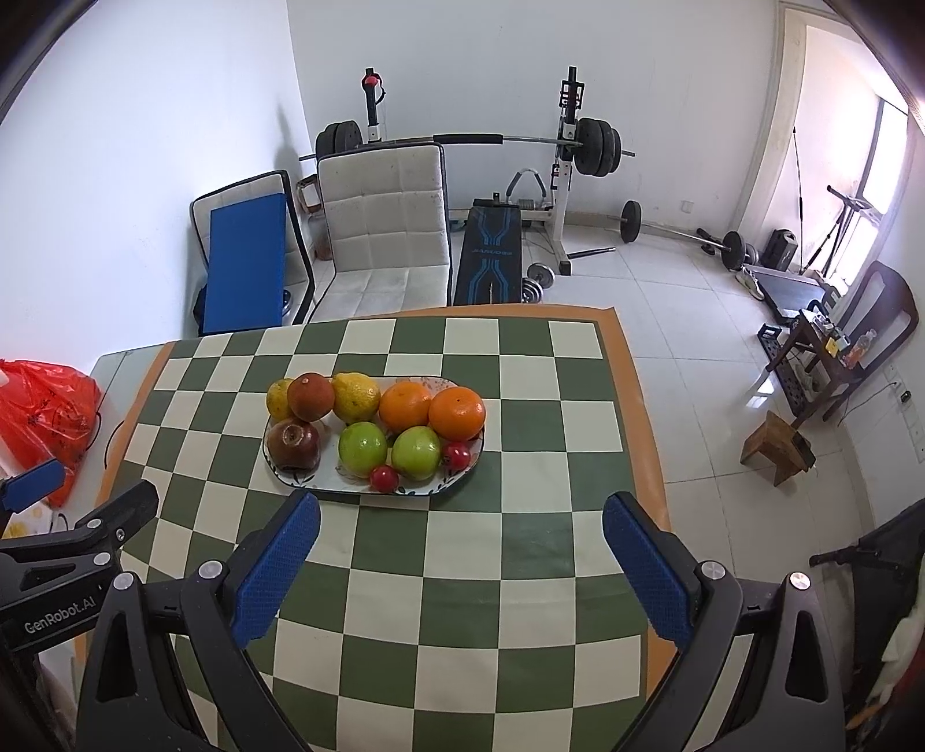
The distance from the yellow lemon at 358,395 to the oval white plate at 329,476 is 0.103 m.
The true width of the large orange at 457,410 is 0.060 m.
